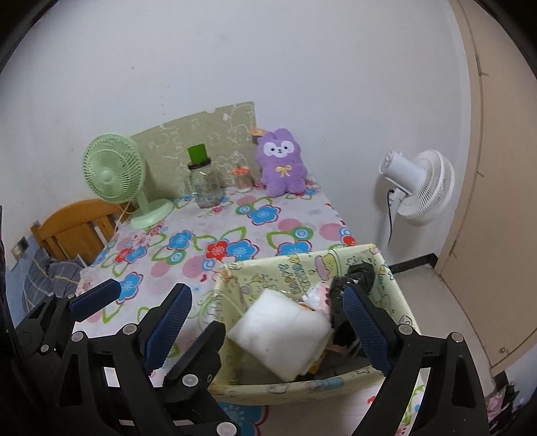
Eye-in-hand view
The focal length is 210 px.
Measuring how far the purple plush bunny is from the green fan, with the tape's end hooked on the purple plush bunny, which way does the tape run across the photo: left or right? Answer: Left.
To push the green fan aside, should the gripper travel along the left or right part of the frame? Answer: Left.
